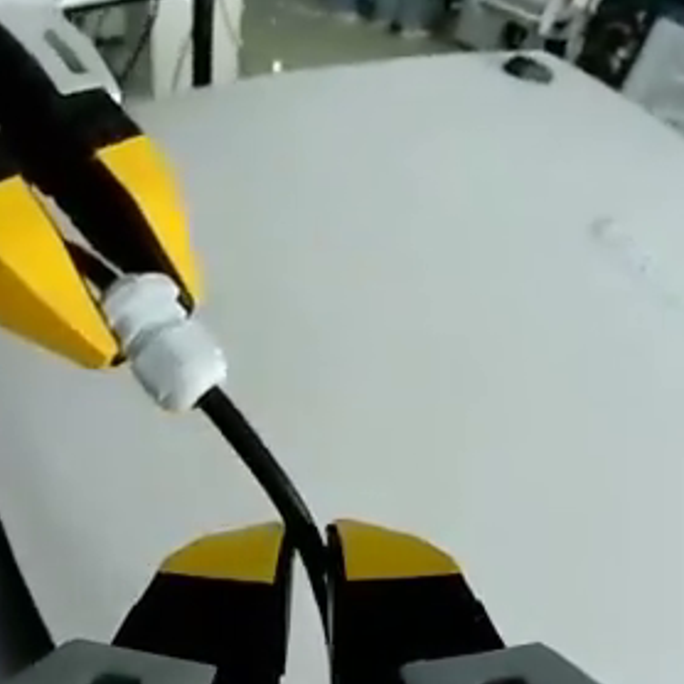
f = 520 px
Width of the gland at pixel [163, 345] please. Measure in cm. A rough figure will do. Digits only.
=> 2
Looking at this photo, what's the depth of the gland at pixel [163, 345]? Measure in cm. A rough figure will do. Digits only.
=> 11
